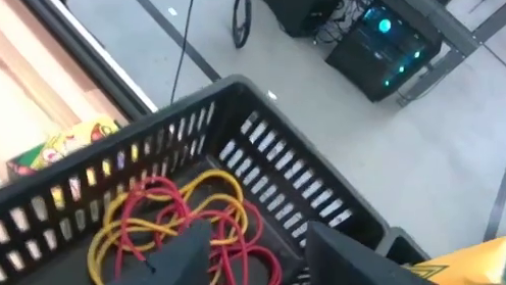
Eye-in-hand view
sideways alignment to the yellow crayon box located at (496, 267) - Right: 78 mm.
the yellow crayon box located at (496, 267) vertical offset from gripper line, gripper frame - Down: 12 mm.
